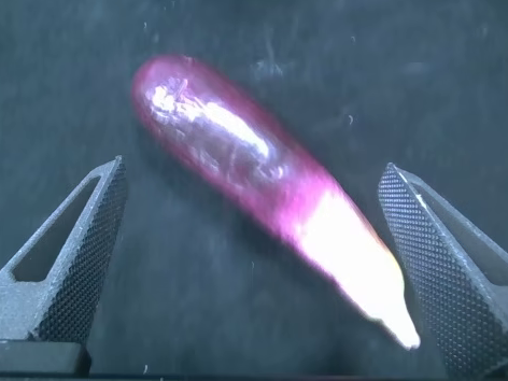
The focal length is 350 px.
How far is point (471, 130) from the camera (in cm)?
16.1
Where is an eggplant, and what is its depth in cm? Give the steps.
Pixel: (225, 138)
Endpoints: (140, 67), (403, 287)
Span in the image = √((403 - 140)² + (287 - 67)²) = 343 px
True span ≈ 14.8 cm
Depth = focal length · true span / span in the image = 350 · 14.8 / 343 = 15.1 cm
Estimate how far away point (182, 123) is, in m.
0.149
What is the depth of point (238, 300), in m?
0.177
